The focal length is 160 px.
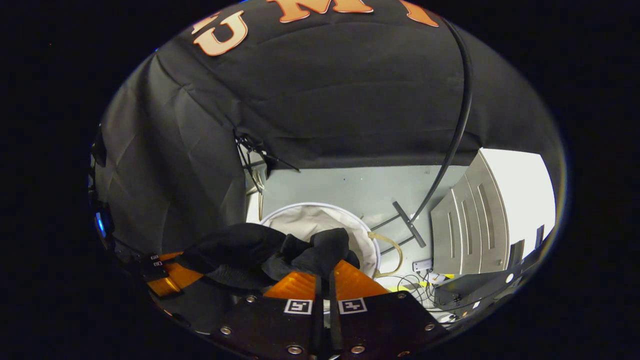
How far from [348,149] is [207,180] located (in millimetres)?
926

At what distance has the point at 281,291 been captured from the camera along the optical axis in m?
0.086

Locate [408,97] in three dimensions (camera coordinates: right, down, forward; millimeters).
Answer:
(419, -479, 575)

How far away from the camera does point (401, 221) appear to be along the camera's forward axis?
83.5 centimetres

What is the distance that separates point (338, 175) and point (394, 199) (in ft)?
1.422

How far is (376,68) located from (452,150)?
1.707 ft

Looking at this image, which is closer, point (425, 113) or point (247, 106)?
point (425, 113)

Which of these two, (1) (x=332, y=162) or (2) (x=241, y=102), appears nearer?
(2) (x=241, y=102)

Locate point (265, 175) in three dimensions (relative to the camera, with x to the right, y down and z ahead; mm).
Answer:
(-487, -84, 1309)

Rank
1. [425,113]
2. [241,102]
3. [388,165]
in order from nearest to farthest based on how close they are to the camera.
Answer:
[425,113] → [241,102] → [388,165]

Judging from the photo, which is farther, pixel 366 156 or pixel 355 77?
pixel 366 156

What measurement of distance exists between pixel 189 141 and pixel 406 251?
1.413m

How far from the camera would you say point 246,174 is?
117.2cm

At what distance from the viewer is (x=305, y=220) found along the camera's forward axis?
542 mm

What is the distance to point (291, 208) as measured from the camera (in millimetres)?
483

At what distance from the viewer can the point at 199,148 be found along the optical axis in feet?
2.356

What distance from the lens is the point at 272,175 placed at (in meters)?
1.325

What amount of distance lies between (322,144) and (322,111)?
0.279m

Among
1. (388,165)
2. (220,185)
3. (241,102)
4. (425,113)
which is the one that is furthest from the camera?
(388,165)

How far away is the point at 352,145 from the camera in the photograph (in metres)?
0.950

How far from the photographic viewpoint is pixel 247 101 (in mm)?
718

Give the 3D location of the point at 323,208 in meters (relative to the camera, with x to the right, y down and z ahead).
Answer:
(0.004, 0.074, 0.431)

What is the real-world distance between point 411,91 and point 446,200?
0.596 meters
